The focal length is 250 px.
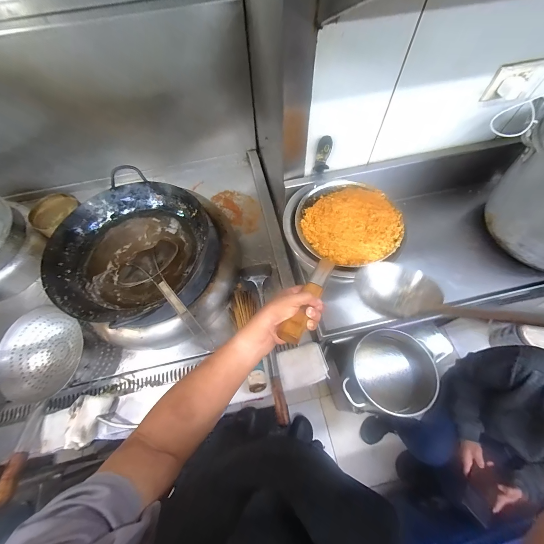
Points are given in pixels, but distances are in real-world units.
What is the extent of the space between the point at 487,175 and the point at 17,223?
1.600 metres

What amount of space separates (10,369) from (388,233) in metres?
1.068

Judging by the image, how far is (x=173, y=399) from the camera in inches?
14.79

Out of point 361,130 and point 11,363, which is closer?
point 361,130

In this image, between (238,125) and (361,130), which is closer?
(361,130)

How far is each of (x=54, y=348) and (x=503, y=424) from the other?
136.8 centimetres

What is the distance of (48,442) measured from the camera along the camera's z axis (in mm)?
618

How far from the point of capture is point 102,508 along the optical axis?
23.5cm

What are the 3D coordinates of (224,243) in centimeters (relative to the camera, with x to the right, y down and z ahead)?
(-15.3, -9.1, 81.7)

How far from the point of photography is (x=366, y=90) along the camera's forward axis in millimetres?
541

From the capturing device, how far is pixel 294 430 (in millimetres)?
1215

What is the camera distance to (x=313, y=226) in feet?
2.078

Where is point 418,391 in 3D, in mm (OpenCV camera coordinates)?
(475, 388, 823)

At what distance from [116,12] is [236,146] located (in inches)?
19.32

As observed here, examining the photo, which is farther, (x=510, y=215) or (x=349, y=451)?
(x=349, y=451)

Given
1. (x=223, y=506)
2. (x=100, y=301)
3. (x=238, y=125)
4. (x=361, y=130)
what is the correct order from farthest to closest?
(x=238, y=125) > (x=100, y=301) > (x=361, y=130) > (x=223, y=506)

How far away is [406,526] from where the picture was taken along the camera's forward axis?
1.001m

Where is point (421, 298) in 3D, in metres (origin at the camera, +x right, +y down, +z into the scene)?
(0.262, 0.047, 0.444)

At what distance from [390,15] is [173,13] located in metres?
0.687

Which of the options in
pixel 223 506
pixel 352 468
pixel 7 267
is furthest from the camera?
pixel 352 468

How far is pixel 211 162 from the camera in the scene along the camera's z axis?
106.4 centimetres

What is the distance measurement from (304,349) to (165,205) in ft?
1.984

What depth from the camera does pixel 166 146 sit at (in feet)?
3.240
